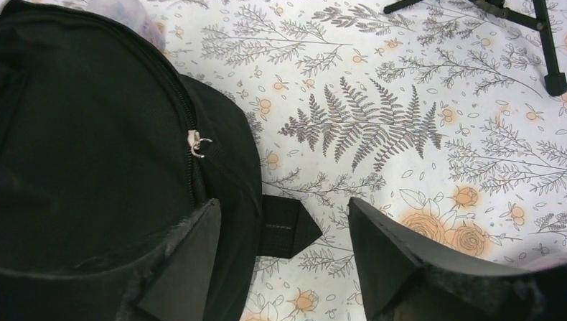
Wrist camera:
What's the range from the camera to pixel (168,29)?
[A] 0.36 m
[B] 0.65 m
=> A
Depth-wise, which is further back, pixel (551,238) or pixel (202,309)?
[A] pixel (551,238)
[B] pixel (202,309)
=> A
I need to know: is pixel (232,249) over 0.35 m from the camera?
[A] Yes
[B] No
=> B
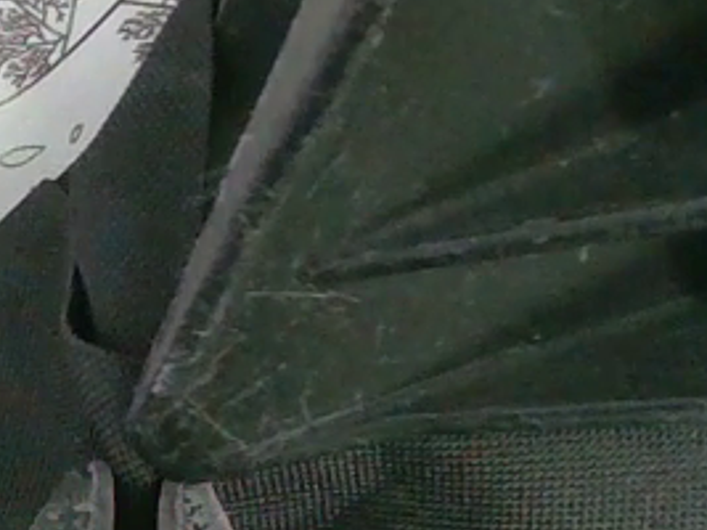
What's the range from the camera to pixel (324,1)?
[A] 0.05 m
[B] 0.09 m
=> B
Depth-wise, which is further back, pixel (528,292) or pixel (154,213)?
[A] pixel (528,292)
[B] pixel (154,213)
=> B
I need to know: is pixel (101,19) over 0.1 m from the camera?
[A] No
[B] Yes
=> B
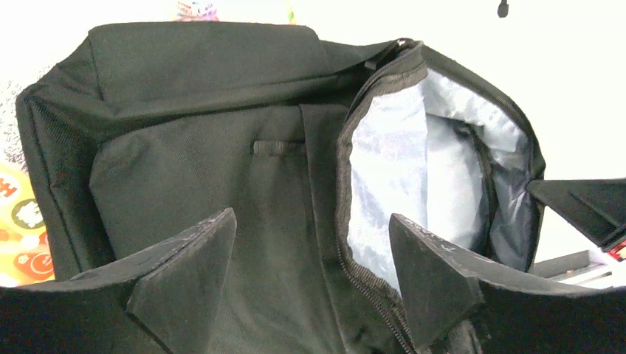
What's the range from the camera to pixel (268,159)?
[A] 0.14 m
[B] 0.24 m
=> B
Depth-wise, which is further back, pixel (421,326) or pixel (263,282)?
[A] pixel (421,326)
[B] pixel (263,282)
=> B
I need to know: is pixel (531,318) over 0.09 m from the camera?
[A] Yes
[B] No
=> B
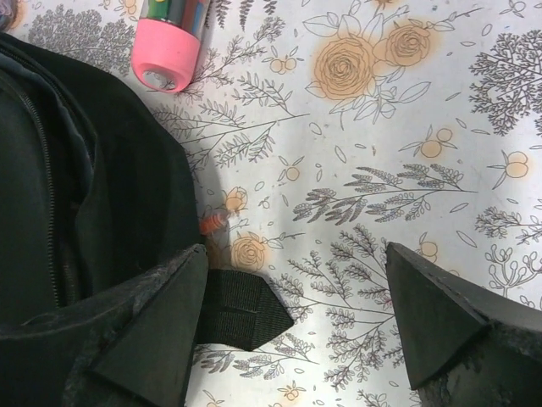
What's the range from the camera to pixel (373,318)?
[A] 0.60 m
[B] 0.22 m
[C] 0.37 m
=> B
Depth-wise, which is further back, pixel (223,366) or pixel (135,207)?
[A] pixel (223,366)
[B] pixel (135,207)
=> A
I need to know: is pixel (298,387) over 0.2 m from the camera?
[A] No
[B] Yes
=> B
